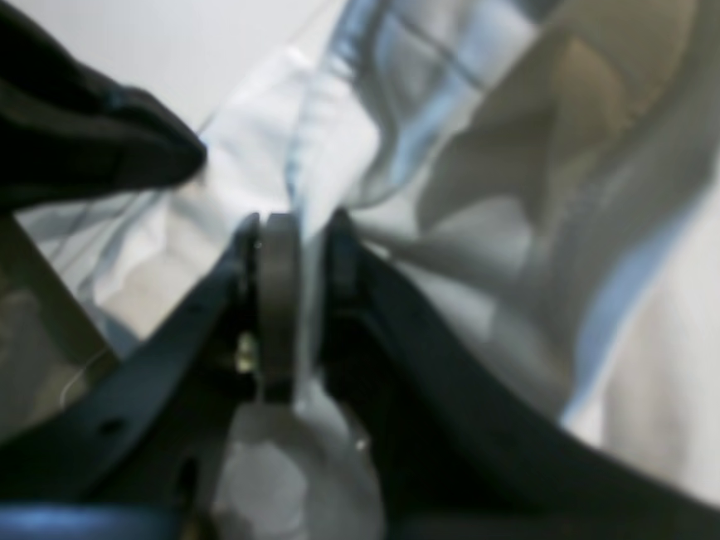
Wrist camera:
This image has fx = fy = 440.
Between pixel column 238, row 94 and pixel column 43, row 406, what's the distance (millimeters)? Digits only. 125
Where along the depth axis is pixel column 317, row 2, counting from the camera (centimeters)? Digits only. 15.8
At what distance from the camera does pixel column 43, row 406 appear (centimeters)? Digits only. 13.8
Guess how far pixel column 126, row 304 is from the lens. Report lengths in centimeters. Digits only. 14.6
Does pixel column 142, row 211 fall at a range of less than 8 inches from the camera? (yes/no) Yes.
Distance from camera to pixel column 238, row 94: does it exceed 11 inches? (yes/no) No.
